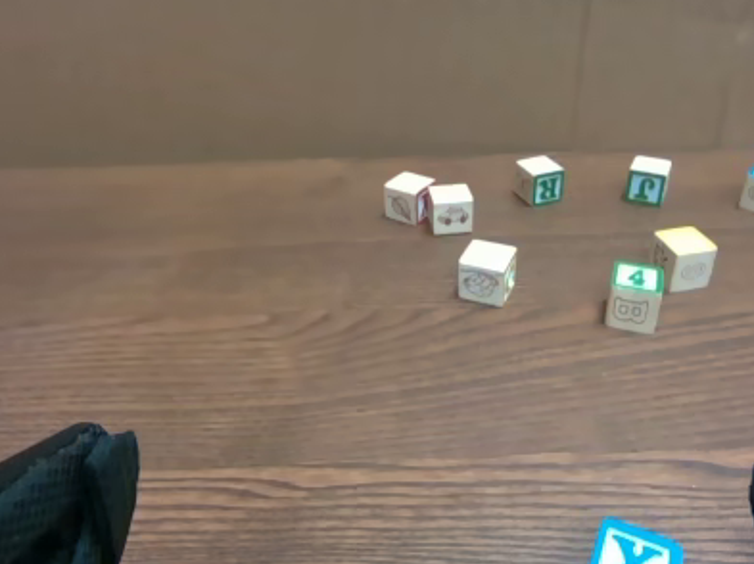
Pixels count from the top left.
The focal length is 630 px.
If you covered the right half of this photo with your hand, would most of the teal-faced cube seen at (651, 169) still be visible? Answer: No
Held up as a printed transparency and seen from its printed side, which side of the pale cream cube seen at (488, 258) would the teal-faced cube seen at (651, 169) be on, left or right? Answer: Right
